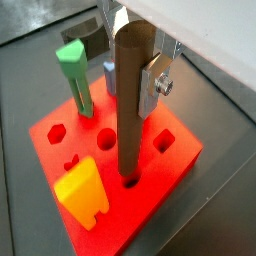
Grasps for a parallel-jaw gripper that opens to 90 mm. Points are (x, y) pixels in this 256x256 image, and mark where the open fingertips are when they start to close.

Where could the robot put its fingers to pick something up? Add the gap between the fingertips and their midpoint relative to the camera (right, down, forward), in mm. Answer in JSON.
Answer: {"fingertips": [[71, 166], [98, 223]], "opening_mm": 59, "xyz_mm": [-43, 50, 166]}

